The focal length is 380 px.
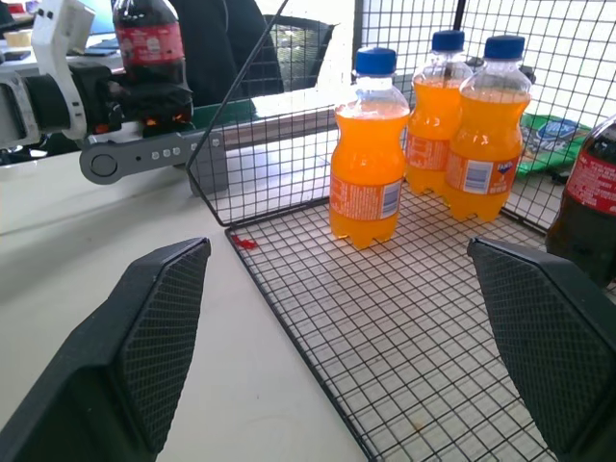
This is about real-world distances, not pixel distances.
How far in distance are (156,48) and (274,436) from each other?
1.192 feet

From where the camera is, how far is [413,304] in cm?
28.7

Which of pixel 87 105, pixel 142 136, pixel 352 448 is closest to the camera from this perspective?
pixel 352 448

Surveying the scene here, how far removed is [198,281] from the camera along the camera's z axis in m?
0.092

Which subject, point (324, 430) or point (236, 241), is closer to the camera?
point (324, 430)

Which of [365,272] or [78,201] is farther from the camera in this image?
[78,201]

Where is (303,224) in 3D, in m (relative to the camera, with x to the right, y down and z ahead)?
(0.000, -0.005, 0.386)

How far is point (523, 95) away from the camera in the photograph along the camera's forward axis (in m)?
0.315

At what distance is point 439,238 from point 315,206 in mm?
133

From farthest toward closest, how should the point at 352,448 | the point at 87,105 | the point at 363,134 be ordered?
the point at 87,105, the point at 363,134, the point at 352,448

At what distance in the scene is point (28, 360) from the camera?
0.250 metres

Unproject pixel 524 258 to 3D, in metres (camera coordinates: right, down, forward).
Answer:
(0.046, 0.006, 0.079)

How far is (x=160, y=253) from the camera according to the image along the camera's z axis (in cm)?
8.3

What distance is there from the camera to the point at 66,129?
0.346 m

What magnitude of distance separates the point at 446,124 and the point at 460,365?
0.236m

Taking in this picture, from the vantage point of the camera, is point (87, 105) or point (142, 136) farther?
point (142, 136)

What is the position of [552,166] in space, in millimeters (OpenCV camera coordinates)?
(298, -75, 453)

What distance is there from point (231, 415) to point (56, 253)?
0.248 m

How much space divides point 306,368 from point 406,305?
0.301ft

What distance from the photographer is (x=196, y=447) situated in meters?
0.201

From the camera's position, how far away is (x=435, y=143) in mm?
383

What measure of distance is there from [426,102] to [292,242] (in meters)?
0.192

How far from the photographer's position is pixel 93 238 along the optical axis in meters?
0.375
